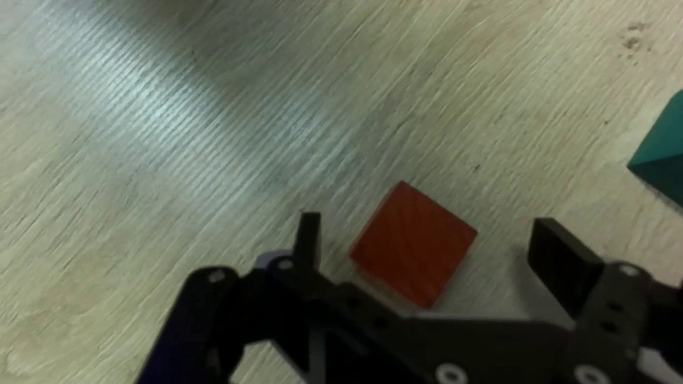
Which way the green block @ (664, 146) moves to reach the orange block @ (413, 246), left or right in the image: left.
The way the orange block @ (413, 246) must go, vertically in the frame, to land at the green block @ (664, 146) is up.
